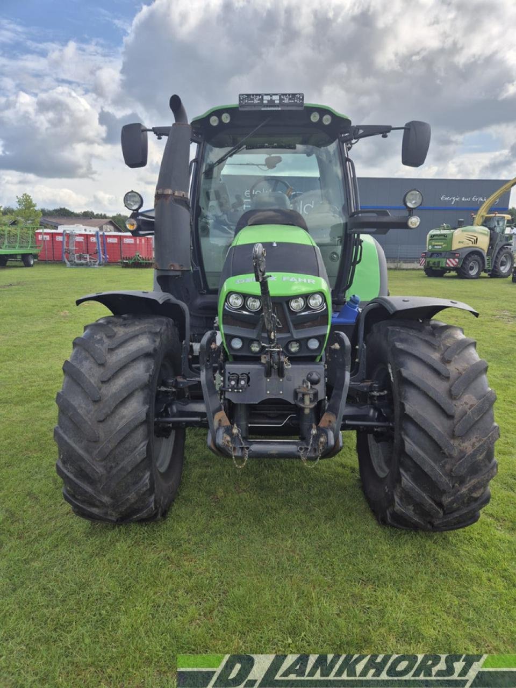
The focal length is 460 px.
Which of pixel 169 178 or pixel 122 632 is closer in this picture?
pixel 122 632

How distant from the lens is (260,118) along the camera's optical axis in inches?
141

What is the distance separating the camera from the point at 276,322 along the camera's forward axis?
2.45 metres

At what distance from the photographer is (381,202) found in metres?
32.8

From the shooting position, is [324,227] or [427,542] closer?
[427,542]

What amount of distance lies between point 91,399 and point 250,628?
4.28 ft

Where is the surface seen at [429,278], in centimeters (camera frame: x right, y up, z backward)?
(762, 290, -2052)

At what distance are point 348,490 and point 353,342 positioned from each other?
116 centimetres

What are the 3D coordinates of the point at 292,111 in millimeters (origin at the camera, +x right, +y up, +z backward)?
(258, 1756, -3490)

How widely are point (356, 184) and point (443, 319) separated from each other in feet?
20.6

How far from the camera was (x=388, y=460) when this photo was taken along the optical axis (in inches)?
115

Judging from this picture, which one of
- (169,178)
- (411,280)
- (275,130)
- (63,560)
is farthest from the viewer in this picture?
(411,280)

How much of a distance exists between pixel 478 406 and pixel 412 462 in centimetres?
44

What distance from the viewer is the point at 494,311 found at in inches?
420

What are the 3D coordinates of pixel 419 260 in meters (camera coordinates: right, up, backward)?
(9.81, 5.05, -28.08)

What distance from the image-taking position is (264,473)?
334 centimetres

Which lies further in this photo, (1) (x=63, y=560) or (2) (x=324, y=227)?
(2) (x=324, y=227)

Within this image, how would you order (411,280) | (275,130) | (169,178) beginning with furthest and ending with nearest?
(411,280)
(275,130)
(169,178)

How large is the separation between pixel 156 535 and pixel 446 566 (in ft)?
5.17

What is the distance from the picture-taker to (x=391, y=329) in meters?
2.75

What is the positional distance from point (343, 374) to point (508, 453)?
78.6 inches

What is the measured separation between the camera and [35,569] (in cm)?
236

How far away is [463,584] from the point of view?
2.30 metres
